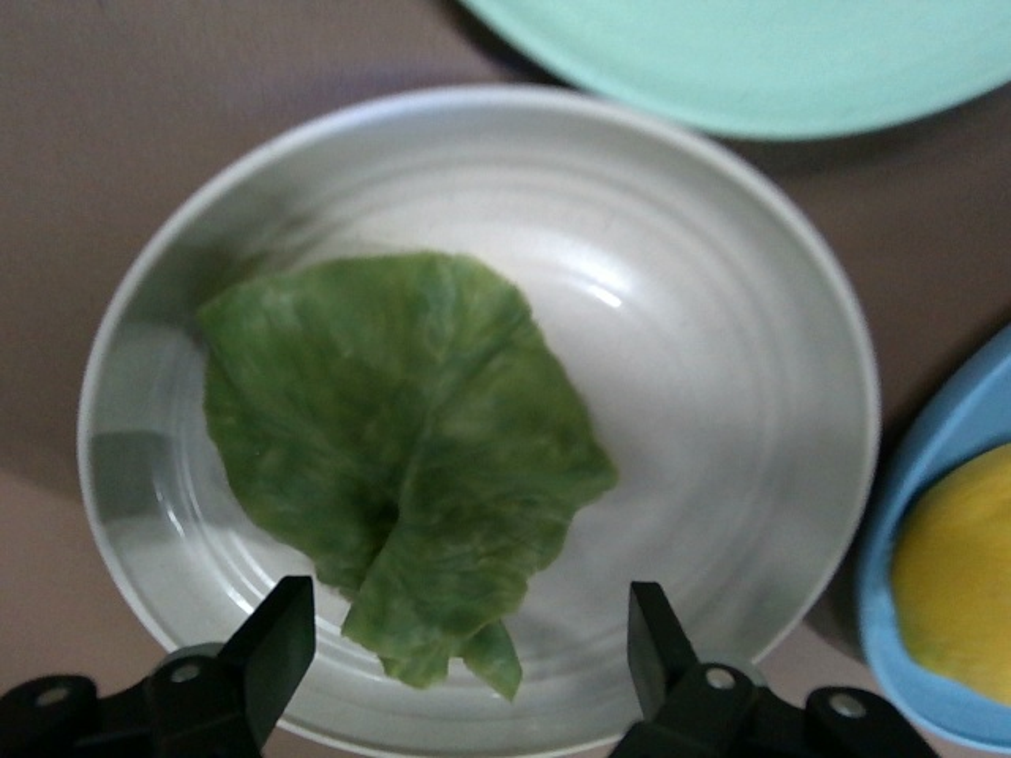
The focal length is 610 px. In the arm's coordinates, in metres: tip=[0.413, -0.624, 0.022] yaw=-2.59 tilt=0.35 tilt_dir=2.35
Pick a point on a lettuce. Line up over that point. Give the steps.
Lettuce: at (403, 450)
Spot straight below the gripper: (470, 586)
Error right in the picture ≈ -0.014 m
Error up in the picture ≈ 0.045 m
Picture right, in the arm's axes = (cos(yaw), sin(yaw)) = (cos(-2.59), sin(-2.59)) = (-0.852, -0.524)
Picture up, in the arm's axes = (-sin(yaw), cos(yaw)) = (0.524, -0.852)
Move = error right × picture right + error up × picture up = -0.014 × (-0.852, -0.524) + 0.045 × (0.524, -0.852) = (0.036, -0.031) m
Target = tip + move = (0.413, -0.624) + (0.036, -0.031) = (0.449, -0.655) m
Distance to move = √(0.036² + (-0.031)²) = 0.048 m
Lined up to begin with (within 0.02 m)? 0.048 ≥ 0.02, so no
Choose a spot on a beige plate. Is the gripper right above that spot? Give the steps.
Beige plate: at (711, 363)
Spot straight below the gripper: (470, 586)
Error right in the picture ≈ 0.069 m
Error up in the picture ≈ 0.059 m
Picture right, in the arm's axes = (cos(yaw), sin(yaw)) = (cos(-2.59), sin(-2.59)) = (-0.852, -0.524)
Picture up, in the arm's axes = (-sin(yaw), cos(yaw)) = (0.524, -0.852)
Move = error right × picture right + error up × picture up = 0.069 × (-0.852, -0.524) + 0.059 × (0.524, -0.852) = (-0.028, -0.086) m
Target = tip + move = (0.413, -0.624) + (-0.028, -0.086) = (0.385, -0.710) m
Distance to move = √((-0.028)² + (-0.086)²) = 0.090 m
Lined up (within 0.02 m)? 0.090 ≥ 0.02, so no
